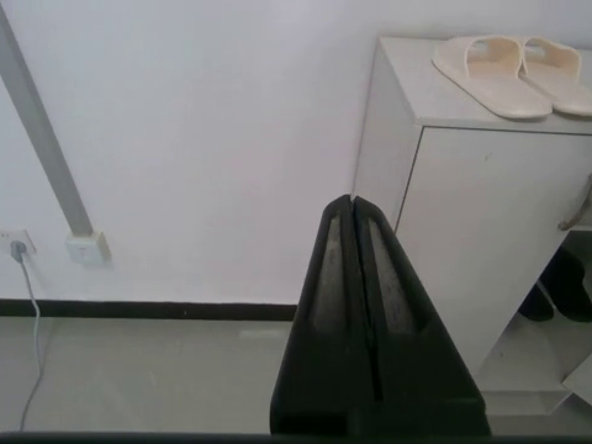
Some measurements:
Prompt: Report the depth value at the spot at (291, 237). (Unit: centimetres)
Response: 101.5cm, roughly.

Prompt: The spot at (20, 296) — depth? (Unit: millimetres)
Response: I'd estimate 1148mm.

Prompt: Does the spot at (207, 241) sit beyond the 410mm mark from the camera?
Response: yes

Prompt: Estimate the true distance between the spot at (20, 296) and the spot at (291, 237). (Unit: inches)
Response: It comes to 30.8in.

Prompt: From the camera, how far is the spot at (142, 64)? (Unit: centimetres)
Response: Looks like 73.8cm.

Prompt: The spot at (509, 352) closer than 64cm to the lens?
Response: no

